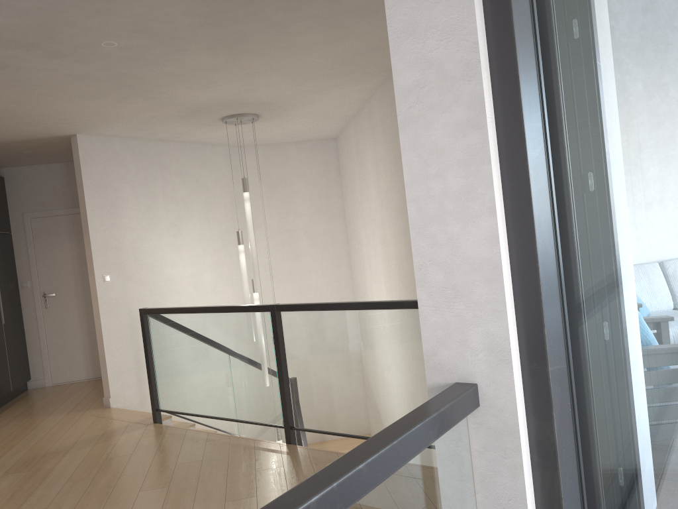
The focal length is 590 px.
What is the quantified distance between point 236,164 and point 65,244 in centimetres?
230

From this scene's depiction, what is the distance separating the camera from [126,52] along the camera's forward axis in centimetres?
361

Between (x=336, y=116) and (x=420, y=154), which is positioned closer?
(x=420, y=154)

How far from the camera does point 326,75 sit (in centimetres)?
463

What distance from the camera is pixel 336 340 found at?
3.87 metres

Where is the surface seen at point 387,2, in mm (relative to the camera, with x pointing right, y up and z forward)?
(105, 545, 1269)

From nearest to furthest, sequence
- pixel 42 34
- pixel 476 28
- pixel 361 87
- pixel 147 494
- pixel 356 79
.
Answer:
pixel 476 28
pixel 42 34
pixel 147 494
pixel 356 79
pixel 361 87

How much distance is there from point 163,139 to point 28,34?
3.33 meters

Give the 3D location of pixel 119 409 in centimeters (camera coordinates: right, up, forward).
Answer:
(-213, -150, 570)

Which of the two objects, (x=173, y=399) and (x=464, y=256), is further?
(x=173, y=399)

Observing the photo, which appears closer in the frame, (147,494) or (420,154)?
(420,154)

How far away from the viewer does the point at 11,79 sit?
3870mm

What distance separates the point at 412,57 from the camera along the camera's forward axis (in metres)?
1.25

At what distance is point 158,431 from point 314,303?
1.96 meters

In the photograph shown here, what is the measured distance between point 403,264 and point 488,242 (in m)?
3.97

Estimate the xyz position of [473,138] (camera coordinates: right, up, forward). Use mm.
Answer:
(272, 234, 1185)

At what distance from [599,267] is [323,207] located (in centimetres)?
656

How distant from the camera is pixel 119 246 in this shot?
6.00 metres

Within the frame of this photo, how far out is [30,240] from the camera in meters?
7.14

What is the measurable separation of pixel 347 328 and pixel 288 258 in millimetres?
3924

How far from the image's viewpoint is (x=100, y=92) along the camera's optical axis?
4395mm

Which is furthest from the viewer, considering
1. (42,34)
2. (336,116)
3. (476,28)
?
(336,116)

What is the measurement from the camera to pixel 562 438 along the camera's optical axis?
122cm
